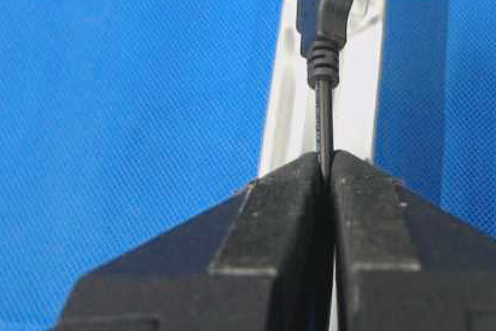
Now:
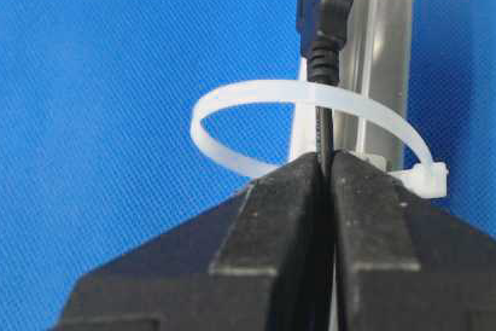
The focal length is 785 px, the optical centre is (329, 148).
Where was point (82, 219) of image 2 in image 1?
[112, 26]
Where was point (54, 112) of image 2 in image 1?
out of view
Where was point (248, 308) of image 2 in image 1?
on the gripper
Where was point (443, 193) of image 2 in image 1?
out of view
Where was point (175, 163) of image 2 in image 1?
out of view
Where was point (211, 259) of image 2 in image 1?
on the gripper
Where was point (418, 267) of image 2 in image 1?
on the gripper
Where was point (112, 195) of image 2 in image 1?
[138, 7]
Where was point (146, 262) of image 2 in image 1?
on the gripper
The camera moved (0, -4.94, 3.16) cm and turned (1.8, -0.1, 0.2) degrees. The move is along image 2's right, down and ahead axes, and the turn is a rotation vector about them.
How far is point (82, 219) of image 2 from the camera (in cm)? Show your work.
In image 1: (112, 26)
Lens distortion: small
Corrected for the turn = (112, 26) rotated by (-1.8, 0.1, -0.2) degrees = (114, 52)
Shift in y = 52 - 219 = -167 px
Pixels from centre = 52 - 148 = -96 px
Depth = (focal length × move down - pixels from centre × move ahead) / shift = (785 × (-4.94) - (-96) × 3.16) / (-167) = (-3877.9 - (-303.36)) / (-167) = -3574.54 / (-167) = 21.4 cm
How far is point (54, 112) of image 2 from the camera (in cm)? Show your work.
In image 1: out of view, so can't triangulate
Estimated depth ≈ 22.8 cm
